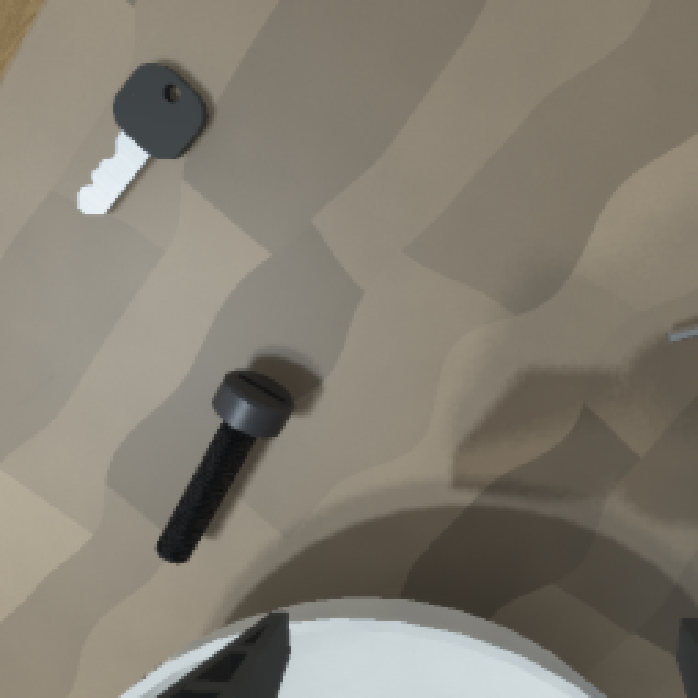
So how far is the key at (x=144, y=133) from the bolt at (x=245, y=419)?
(A) 72 mm
(B) 142 mm
(C) 36 mm
(D) 18 mm
(A) 72 mm
Distance of the key at (x=144, y=133) from the lens?
(A) 461 mm
(B) 296 mm
(C) 190 mm
(C) 190 mm
what is distance between the spot at pixel (x=221, y=64) and the spot at pixel (x=245, y=441)
(A) 56 mm
(B) 90 mm
(C) 145 mm
(D) 35 mm
(B) 90 mm
What depth does the camera see the bolt at (x=245, y=419) at?
(A) 371 mm
(B) 186 mm
(B) 186 mm
Distance of the spot at pixel (x=267, y=482) from the lens?
(A) 414 mm
(B) 211 mm
(B) 211 mm
